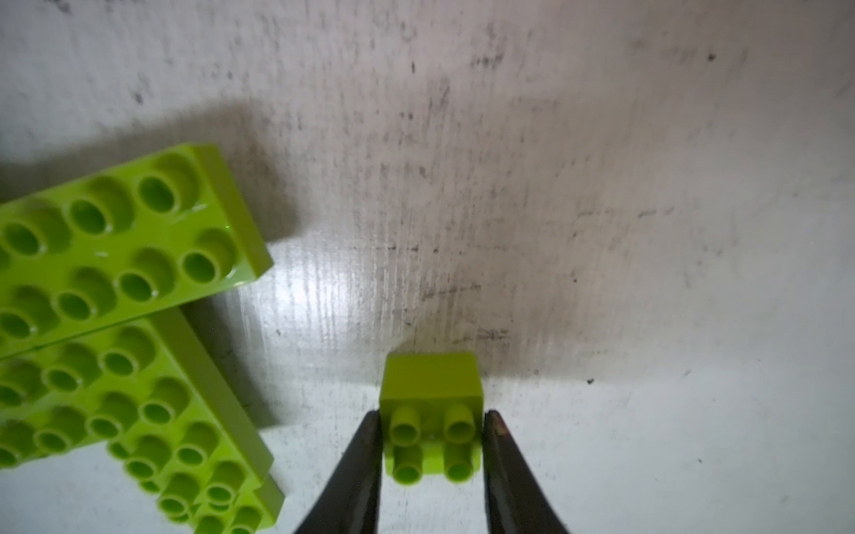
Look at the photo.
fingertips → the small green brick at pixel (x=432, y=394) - 0.015 metres.
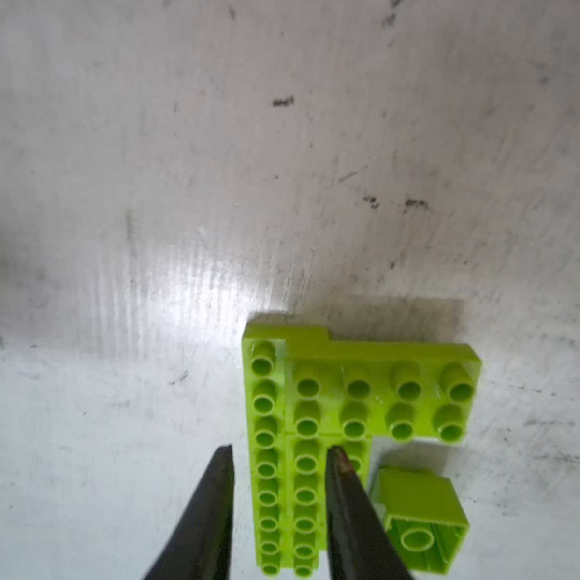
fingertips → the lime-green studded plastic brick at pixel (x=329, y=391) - 0.027 metres.
